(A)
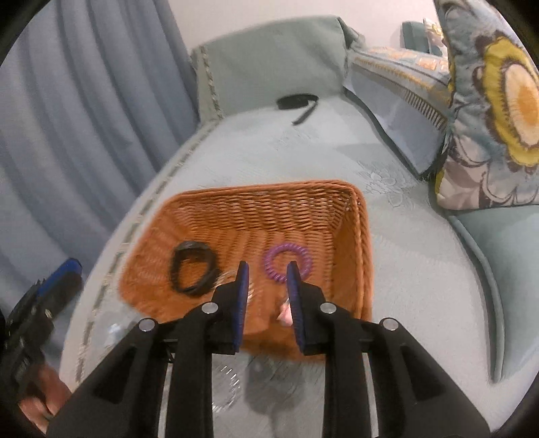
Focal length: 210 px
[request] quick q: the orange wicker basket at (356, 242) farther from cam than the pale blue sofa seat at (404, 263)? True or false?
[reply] false
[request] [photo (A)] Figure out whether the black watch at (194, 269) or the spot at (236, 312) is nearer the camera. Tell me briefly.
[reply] The spot at (236, 312) is the nearer one.
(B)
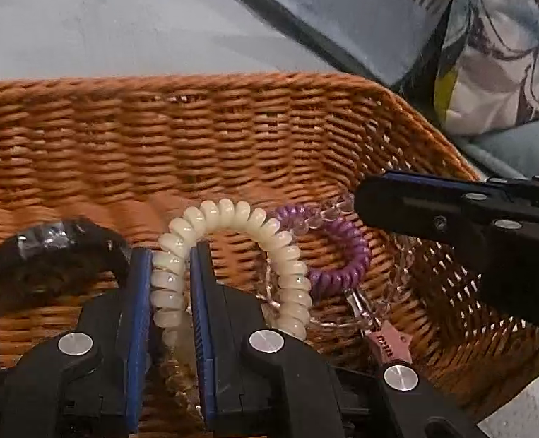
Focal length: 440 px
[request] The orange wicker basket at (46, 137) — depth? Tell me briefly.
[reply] 7.3 inches or so.
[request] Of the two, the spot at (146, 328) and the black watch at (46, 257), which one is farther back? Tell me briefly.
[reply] The black watch at (46, 257) sits farther back.
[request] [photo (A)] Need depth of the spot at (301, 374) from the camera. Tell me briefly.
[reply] It's roughly 6.2 inches from the lens.
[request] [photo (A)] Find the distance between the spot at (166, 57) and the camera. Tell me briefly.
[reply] Looks like 28.4 inches.
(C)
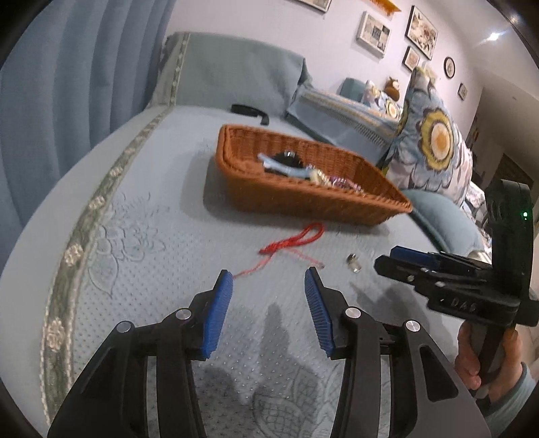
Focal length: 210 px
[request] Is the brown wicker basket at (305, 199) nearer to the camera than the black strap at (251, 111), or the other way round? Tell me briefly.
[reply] The brown wicker basket is the nearer one.
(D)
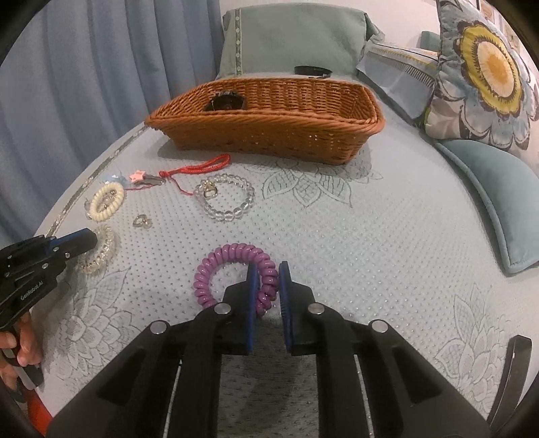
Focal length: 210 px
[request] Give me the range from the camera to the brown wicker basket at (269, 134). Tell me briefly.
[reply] 7.8 inches, roughly.
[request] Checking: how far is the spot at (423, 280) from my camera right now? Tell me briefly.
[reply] I'd estimate 4.9 inches.
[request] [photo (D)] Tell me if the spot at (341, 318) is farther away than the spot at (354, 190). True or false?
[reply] false
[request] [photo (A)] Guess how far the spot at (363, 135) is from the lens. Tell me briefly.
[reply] Roughly 18.6 inches.
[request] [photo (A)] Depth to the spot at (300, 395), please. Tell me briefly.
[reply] Roughly 5.6 inches.
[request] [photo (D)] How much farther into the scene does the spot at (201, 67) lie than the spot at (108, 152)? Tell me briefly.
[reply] Estimated 18.9 inches.
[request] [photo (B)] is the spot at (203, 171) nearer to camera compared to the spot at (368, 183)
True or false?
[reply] false
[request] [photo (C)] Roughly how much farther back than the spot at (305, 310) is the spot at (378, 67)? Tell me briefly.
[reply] 38.7 inches, approximately.
